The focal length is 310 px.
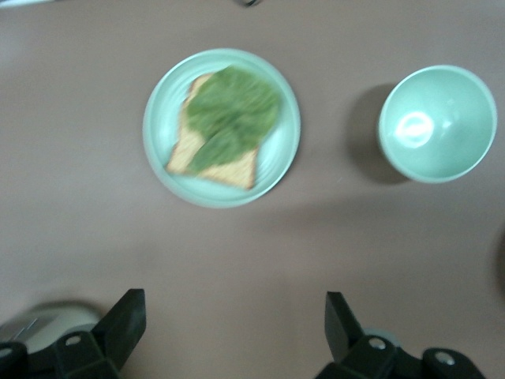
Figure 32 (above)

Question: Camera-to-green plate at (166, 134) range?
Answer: 41.5 cm

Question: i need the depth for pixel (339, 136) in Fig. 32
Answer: 41.6 cm

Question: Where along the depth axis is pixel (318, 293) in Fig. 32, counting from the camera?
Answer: 43.6 cm

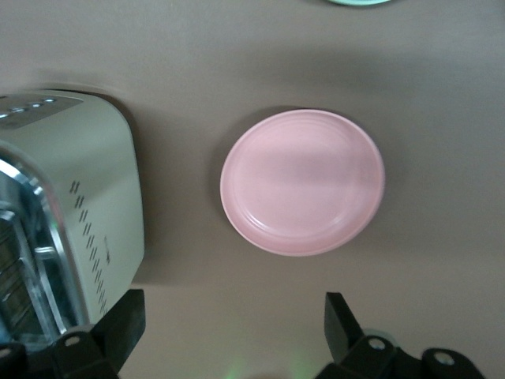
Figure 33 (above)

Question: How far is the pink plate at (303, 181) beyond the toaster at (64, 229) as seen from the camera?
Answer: 16.3 cm

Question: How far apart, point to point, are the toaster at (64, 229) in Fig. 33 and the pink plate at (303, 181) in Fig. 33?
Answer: 26.5 cm

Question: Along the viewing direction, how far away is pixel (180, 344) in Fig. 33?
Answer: 54.3 cm

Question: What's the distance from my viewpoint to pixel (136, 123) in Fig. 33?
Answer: 36.3 cm

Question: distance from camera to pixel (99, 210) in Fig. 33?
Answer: 27.7 cm

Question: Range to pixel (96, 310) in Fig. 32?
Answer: 45.0 cm

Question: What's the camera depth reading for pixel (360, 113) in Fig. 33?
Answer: 35.6 cm

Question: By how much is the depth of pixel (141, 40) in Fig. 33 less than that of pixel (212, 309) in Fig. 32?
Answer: 12.1 cm

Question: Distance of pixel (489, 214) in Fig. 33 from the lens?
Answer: 41.5 cm

